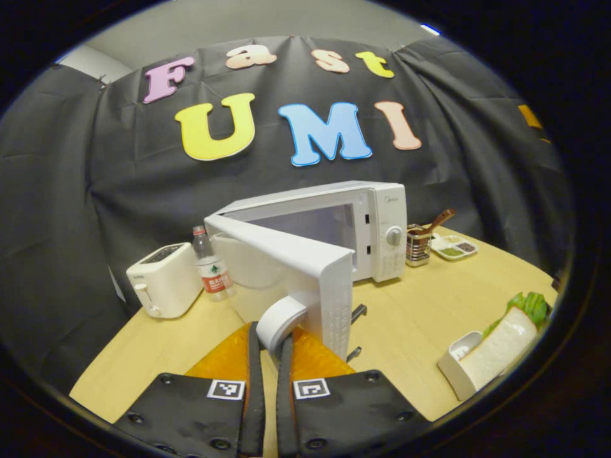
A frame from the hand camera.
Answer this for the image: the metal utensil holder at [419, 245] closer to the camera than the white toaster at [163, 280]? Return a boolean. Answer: false
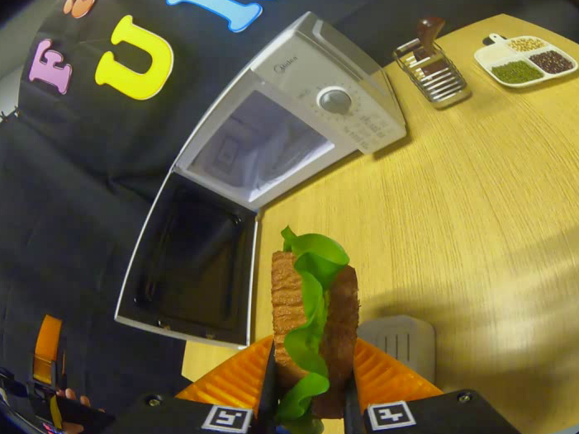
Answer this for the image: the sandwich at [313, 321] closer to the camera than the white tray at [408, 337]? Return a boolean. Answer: true
